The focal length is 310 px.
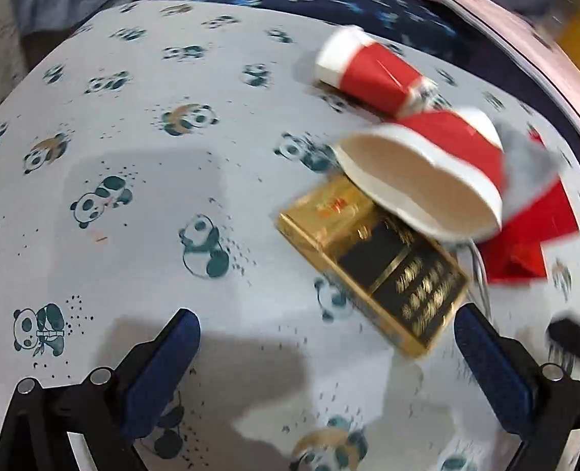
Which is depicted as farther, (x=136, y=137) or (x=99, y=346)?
(x=136, y=137)

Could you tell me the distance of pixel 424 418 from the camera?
0.121 m

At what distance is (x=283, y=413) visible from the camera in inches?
4.54

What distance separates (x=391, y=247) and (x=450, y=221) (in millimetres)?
34

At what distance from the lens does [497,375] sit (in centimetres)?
7.1

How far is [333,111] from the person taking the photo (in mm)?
211

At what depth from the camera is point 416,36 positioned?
505 mm

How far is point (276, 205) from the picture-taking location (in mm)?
163

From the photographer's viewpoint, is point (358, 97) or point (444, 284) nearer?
point (444, 284)

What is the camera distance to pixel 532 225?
134 mm

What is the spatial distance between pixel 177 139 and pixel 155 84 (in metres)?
0.065

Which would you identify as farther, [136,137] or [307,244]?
[136,137]

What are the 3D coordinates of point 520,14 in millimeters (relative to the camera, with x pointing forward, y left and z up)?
(738, -875, 861)

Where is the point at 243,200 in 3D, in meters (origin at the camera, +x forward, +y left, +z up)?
(0.161, 0.024, 0.018)

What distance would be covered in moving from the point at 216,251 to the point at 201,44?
0.659ft

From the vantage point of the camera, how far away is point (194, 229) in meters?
0.148

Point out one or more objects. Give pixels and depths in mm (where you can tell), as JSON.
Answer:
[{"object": "red envelope", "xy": [527, 237], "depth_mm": 136}, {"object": "panda-print table", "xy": [130, 170], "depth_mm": 157}, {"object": "grey pouch", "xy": [524, 161]}, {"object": "gold-and-black cigarette box", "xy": [374, 262], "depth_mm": 142}]

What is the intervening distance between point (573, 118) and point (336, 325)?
55.0 cm
